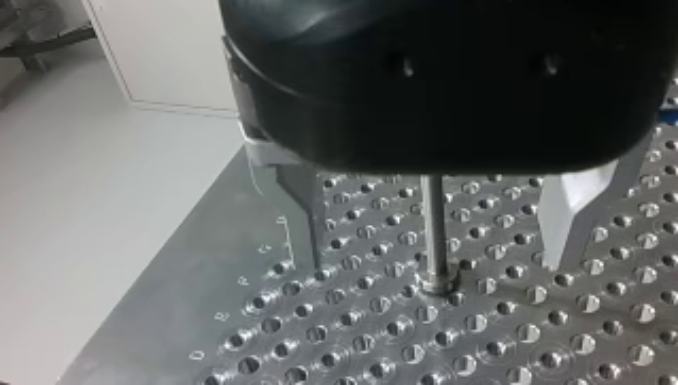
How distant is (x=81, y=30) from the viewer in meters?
1.936

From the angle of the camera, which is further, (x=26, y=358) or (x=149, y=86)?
(x=149, y=86)

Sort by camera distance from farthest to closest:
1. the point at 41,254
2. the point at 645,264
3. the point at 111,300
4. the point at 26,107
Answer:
the point at 26,107, the point at 41,254, the point at 111,300, the point at 645,264

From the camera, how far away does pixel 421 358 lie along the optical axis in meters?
0.242

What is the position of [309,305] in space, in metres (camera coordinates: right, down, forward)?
(-0.012, 0.047, 0.270)

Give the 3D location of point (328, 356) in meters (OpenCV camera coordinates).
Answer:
(-0.004, 0.063, 0.249)

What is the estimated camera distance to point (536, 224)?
285 mm

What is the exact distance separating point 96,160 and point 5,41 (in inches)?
21.20

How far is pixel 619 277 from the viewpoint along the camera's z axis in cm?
25.6

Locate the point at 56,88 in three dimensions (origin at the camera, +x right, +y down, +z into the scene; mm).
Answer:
(-817, -301, 1957)

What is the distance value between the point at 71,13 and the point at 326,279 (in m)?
1.926

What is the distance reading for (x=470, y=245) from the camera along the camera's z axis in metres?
0.282

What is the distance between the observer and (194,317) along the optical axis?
27.5 cm

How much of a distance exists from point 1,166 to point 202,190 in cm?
56.9

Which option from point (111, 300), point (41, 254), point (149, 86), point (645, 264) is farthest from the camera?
point (149, 86)

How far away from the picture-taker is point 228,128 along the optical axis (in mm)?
1666

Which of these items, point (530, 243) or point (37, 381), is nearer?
point (530, 243)

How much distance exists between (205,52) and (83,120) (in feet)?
1.433

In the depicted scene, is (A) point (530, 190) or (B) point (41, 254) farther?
(B) point (41, 254)

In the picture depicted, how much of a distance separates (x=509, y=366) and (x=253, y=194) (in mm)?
159

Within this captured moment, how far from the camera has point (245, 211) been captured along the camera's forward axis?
32.3 centimetres

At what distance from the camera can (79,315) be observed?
1.261 m

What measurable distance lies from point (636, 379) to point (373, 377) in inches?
3.70
